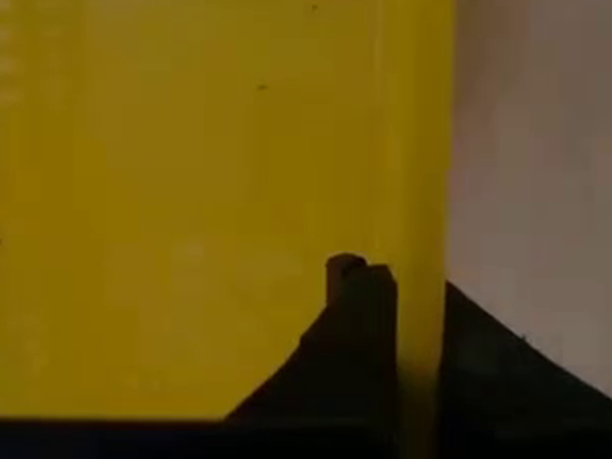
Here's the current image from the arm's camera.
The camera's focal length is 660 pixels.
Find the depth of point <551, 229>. 16.6 centimeters
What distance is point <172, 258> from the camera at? 18.3 centimeters
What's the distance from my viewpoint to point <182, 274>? 18.4 centimeters
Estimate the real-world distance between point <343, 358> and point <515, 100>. 10.3 centimeters
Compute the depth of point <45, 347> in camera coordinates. 19.5 centimeters
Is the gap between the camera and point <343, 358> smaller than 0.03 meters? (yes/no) no
